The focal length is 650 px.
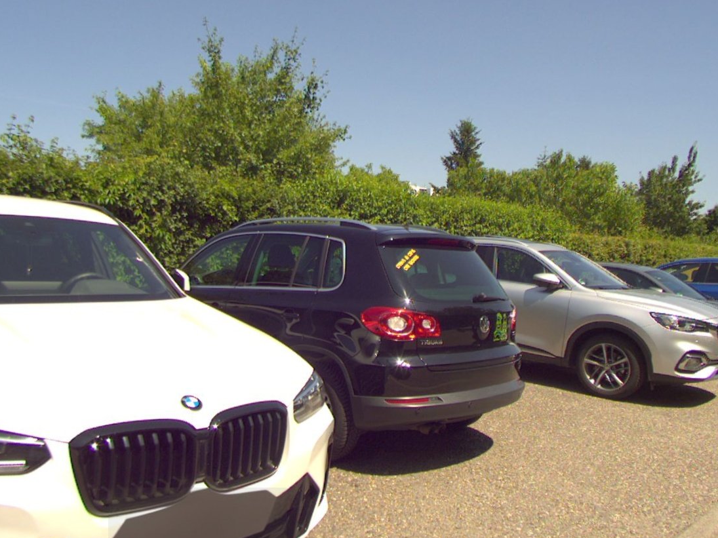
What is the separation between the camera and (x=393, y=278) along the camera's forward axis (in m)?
4.30

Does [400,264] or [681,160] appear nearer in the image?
[400,264]

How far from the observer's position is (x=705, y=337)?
6.95 metres

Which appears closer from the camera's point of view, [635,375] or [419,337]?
[419,337]

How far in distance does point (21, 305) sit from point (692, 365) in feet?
20.9

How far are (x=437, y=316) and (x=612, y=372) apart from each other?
3708mm

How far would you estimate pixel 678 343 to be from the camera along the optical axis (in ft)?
22.7

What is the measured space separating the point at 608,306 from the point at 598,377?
772mm

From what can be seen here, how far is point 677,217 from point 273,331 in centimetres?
3341

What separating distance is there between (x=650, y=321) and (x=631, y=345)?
1.04 ft

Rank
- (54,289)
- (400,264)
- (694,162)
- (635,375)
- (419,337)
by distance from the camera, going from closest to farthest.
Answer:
(54,289)
(419,337)
(400,264)
(635,375)
(694,162)

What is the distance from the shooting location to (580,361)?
24.7 feet

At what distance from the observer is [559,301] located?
7.64m

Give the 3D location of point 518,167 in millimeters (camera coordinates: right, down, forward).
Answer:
(5319, -3263, 22465)

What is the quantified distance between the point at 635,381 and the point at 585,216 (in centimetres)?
1449

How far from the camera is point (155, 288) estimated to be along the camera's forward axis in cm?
358

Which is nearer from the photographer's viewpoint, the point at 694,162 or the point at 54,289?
the point at 54,289

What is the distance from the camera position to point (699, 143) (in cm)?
3182

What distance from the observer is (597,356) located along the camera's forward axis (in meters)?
7.65

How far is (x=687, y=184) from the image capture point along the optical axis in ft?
105

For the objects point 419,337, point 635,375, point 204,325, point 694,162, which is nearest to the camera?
point 204,325

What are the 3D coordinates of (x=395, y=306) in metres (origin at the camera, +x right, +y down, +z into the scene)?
(0.23, 0.23, 4.21)

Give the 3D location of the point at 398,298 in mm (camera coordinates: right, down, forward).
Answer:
(247, 186, 4263)
